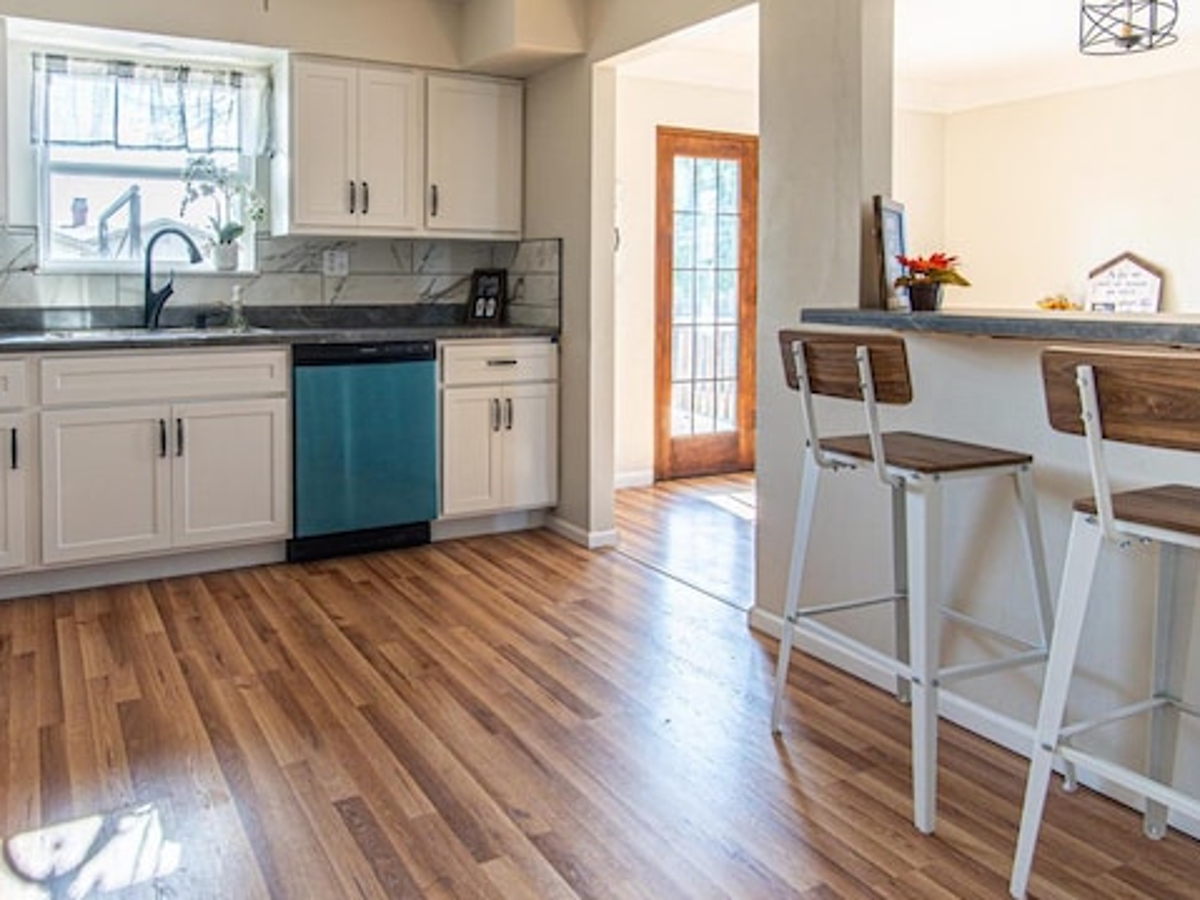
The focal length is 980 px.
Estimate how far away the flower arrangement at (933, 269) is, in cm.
274.2
